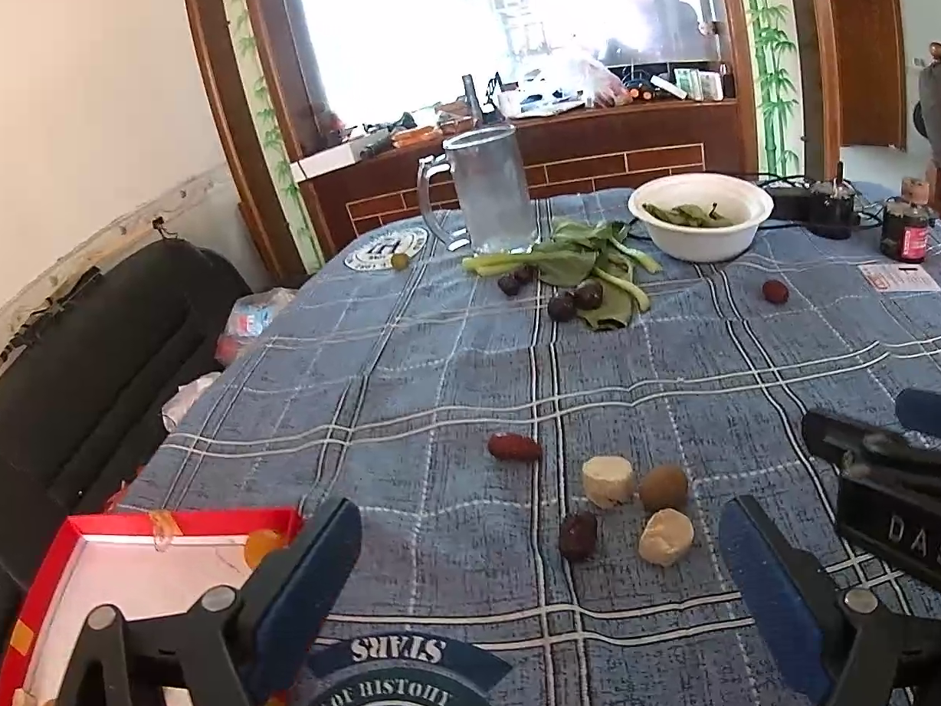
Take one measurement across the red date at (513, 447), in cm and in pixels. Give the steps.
Real size ~ 3.4 cm
Opposite edges: (486, 445), (542, 450)
Size in the image = sqrt((542 - 486)**2 + (450 - 445)**2) = 56 px
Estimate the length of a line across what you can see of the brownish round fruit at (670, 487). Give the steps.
Real size ~ 2.5 cm
Opposite edges: (638, 490), (688, 486)
Size in the image = sqrt((688 - 638)**2 + (490 - 486)**2) = 50 px
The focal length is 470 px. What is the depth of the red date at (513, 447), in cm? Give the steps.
Depth = focal length * real size / size in the image = 470 * 3.4 / 56 = 28.5 cm
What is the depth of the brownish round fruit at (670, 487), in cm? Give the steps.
Depth = focal length * real size / size in the image = 470 * 2.5 / 50 = 23.5 cm
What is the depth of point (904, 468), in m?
0.091
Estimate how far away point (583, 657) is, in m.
0.173
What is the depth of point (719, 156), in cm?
101.9
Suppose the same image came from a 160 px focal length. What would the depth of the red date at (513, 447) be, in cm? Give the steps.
Depth = focal length * real size / size in the image = 160 * 3.4 / 56 = 9.7 cm
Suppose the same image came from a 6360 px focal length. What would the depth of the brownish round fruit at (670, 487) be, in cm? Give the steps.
Depth = focal length * real size / size in the image = 6360 * 2.5 / 50 = 318.0 cm
